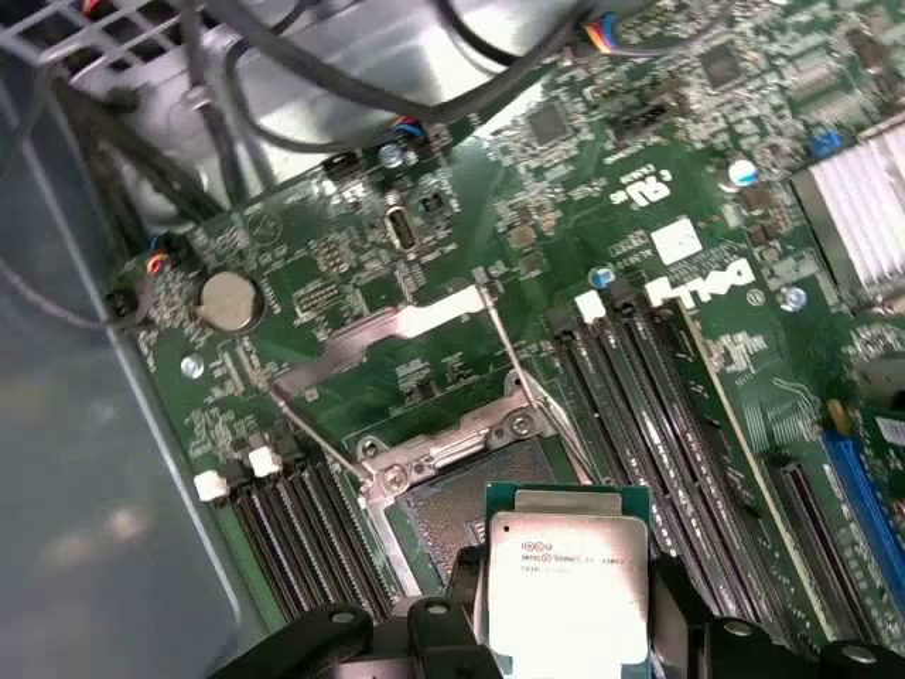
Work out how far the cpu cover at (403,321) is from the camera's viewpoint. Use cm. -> approx. 19.0 centimetres
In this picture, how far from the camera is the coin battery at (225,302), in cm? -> approx. 19.0 centimetres
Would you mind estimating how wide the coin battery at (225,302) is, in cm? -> approx. 2.2 centimetres
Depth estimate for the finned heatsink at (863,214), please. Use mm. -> approx. 169 millimetres
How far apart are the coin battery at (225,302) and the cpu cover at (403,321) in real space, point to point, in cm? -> approx. 6.1 centimetres
